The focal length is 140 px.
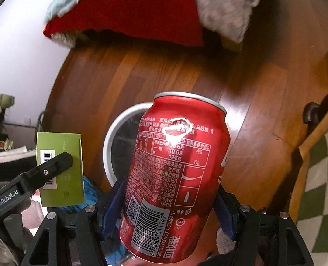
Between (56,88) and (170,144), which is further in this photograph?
(56,88)

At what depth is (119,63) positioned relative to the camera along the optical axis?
2.591 feet

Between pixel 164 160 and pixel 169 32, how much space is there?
598 millimetres

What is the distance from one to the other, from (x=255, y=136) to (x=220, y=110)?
48.2 cm

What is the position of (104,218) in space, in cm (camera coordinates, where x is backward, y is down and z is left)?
(-6.4, 4.7, 3.3)

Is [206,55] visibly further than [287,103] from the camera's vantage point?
Yes

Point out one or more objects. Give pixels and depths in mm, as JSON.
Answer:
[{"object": "red cola can", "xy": [175, 175], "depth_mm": 71}]

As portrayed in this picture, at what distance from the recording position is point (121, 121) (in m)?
0.36

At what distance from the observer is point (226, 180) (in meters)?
0.48

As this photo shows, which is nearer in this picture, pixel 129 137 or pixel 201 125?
pixel 201 125

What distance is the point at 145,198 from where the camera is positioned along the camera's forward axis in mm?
74

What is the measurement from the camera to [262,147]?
0.44m

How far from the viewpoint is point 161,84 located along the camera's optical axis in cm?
64.8

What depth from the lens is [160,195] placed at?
7.1 centimetres

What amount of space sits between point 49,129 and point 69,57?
0.77m

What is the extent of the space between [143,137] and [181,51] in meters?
0.69

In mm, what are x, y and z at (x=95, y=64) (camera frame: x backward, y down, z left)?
(-909, -524, 514)

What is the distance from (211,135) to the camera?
0.07 metres
